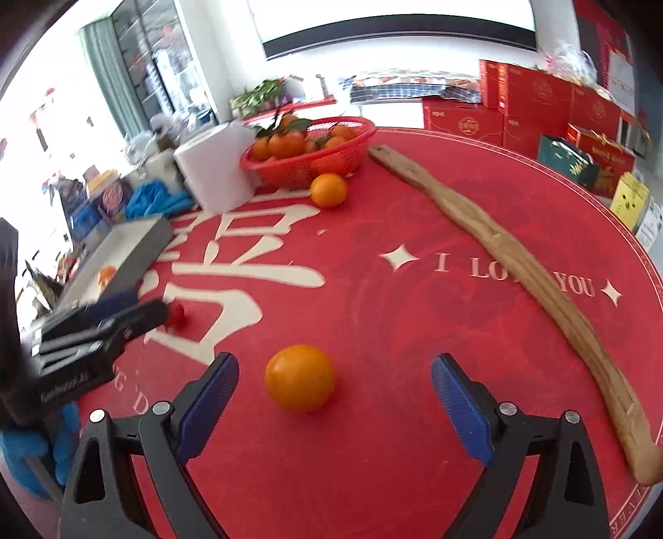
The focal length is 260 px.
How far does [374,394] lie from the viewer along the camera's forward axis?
0.413 feet

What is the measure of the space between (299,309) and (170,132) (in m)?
0.353

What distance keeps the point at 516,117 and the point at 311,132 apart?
118.7 cm

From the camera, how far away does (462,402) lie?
7.7 cm

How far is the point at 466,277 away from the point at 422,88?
1455 millimetres

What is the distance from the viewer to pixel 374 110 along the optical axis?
4.176ft

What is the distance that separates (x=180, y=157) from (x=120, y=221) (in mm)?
254

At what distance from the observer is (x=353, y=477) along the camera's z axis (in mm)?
99

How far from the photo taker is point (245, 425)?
126 millimetres

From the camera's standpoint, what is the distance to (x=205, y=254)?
0.243 meters

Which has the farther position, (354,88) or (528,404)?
(354,88)

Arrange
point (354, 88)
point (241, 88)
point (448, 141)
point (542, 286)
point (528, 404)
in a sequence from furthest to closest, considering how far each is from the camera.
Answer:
point (241, 88) > point (354, 88) > point (448, 141) > point (542, 286) > point (528, 404)

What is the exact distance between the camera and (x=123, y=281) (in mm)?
221

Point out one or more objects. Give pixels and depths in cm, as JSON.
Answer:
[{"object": "tomato", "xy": [179, 314], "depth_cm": 18.6}, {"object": "long wooden stick", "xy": [518, 265], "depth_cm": 14.6}, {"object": "orange", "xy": [299, 378], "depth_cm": 11.0}]

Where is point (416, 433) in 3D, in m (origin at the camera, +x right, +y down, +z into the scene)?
(0.041, 0.075, 0.107)

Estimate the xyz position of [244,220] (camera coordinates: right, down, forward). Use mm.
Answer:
(-100, -70, 268)

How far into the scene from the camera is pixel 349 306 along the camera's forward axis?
166 millimetres

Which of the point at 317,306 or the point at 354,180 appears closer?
the point at 317,306
